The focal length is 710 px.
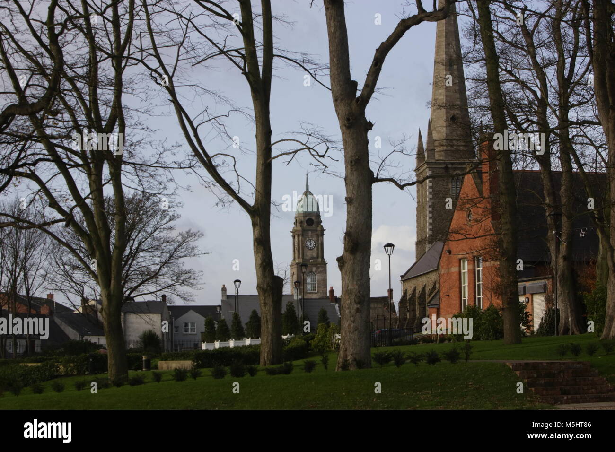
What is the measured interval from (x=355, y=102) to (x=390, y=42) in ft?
5.48

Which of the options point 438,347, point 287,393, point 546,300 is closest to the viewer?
point 287,393

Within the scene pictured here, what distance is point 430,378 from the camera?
15.0 meters

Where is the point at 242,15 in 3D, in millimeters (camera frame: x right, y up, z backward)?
(-1859, 6022, -20422)

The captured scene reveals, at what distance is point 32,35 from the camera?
16547mm

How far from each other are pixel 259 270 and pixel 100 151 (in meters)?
5.24

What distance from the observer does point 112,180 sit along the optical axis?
64.9 ft

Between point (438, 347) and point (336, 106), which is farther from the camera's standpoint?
point (438, 347)

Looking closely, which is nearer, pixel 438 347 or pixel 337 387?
pixel 337 387

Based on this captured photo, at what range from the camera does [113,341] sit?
2008 centimetres

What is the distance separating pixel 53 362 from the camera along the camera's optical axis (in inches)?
1172

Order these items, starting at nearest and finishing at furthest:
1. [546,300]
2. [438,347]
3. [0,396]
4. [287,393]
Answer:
[287,393], [0,396], [438,347], [546,300]

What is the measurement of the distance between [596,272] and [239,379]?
20.8m

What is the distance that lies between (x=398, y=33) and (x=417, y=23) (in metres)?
0.48

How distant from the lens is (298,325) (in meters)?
60.7

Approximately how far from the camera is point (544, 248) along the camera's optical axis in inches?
1647

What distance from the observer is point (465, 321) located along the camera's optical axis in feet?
108

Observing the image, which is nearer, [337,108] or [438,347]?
[337,108]

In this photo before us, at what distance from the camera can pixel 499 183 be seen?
24391 millimetres

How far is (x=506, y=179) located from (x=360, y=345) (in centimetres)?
1096

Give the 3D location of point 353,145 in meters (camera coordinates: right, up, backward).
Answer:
(1.03, 1.80, -15.92)

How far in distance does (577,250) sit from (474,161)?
72.9ft

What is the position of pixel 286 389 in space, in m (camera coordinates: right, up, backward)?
(-0.41, -3.25, -14.21)
